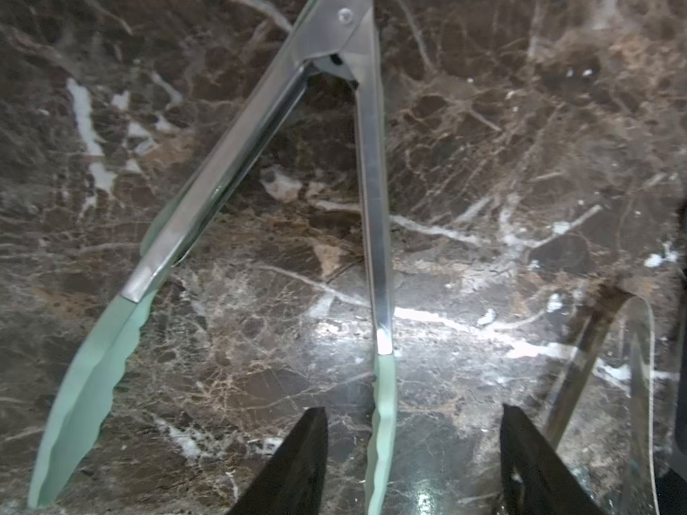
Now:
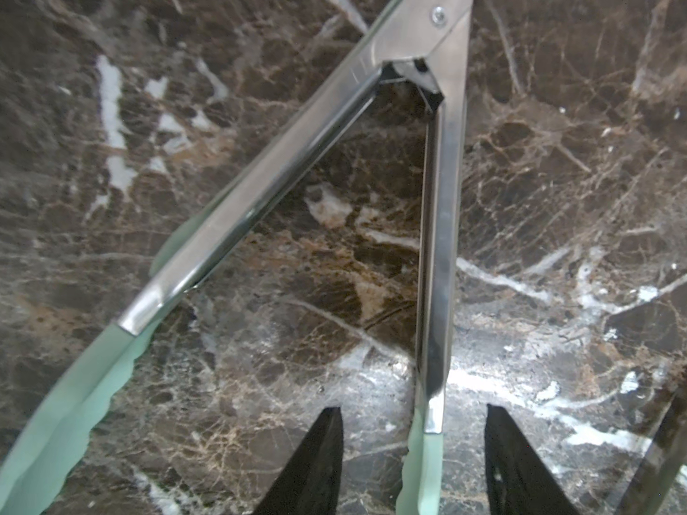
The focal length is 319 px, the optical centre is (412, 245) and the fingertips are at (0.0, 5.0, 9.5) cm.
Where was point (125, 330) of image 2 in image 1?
[126, 298]
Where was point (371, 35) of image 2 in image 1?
[292, 37]
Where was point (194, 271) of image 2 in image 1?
[174, 250]
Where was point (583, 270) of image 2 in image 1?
[504, 214]
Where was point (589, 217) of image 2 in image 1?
[504, 169]
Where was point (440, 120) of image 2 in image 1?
[359, 104]
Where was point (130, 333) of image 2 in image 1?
[131, 300]
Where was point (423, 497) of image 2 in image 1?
[381, 403]
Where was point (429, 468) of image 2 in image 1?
[386, 380]
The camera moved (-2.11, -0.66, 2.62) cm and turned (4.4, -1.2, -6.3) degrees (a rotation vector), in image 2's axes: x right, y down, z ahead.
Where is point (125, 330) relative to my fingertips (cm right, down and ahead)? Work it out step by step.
In image 1: (126, 298)
Lens distortion: small
With the camera's turn undone = (126, 298) rotated by (-4.4, 1.2, 6.3) degrees = (129, 291)
Shift in y = 291 - 330 = -39 px
Pixels from centre = 291 - 245 = 46 px
Depth = (focal length * move down - pixels from centre * move ahead) / shift = (319 * (-0.66) - 46 * 2.62) / (-39) = (-210.54 - 120.52) / (-39) = -331.06 / (-39) = 8.5 cm
Right of the camera: about -7.7 cm
Down from the camera: about 2.1 cm
From the fingertips = (right, down, depth) - fingertips = (-7.7, 2.1, 8.5) - (0.0, 5.0, 9.5) = (-7.7, -2.9, -1.0) cm
Between the fingers? no
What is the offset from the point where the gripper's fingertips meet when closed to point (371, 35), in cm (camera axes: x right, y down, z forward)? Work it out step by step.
In image 1: (292, 37)
Lens distortion: small
With the camera's turn undone = (292, 37) rotated by (-4.4, 1.2, 6.3) degrees = (326, 61)
Shift in x = 326 - 371 = -45 px
Pixels from centre = 326 - 412 = -86 px
Depth = (focal length * move right - pixels from centre * move ahead) / shift = (319 * (-2.11) - (-86) * 2.62) / (-45) = (-673.09 - (-225.32)) / (-45) = -447.77 / (-45) = 10.0 cm
Right of the camera: about -1.3 cm
Down from the camera: about -6.2 cm
From the fingertips = (right, down, depth) - fingertips = (-1.3, -6.2, 10.0) - (0.0, 5.0, 9.5) = (-1.3, -11.2, 0.5) cm
Between the fingers? no
